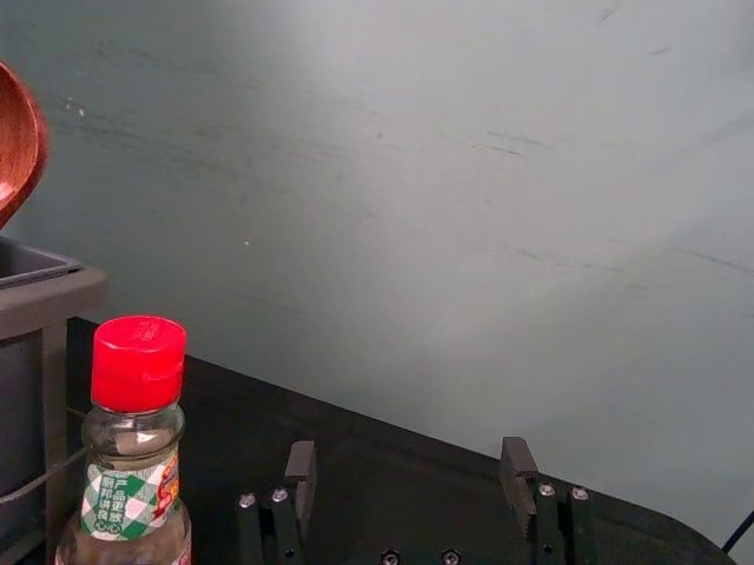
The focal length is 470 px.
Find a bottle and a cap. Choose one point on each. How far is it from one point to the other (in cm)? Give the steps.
Bottle: at (132, 520), depth ≈ 16.6 cm
Cap: at (139, 350), depth ≈ 15.0 cm
Difference across the image ≈ 6.5 cm
Depth difference = 16.6 - 15.0 = 1.6 cm
Distance = sqrt(difference across the image^2 + depth difference^2) = sqrt(6.5^2 + 1.6^2) = 6.7 cm
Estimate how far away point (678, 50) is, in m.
0.547
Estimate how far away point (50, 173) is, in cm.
79.1
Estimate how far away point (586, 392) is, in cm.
67.6
